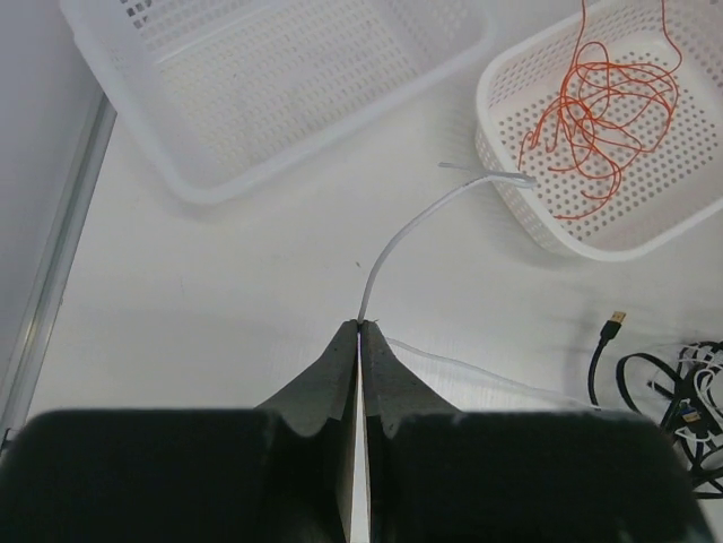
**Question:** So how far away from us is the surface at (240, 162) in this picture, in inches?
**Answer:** 19

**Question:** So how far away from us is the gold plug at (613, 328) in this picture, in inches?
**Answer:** 18

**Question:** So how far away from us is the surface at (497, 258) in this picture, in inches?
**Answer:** 19

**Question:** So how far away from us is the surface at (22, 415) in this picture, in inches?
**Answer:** 18

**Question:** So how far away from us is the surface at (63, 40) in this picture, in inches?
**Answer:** 19

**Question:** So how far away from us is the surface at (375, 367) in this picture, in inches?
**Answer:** 4

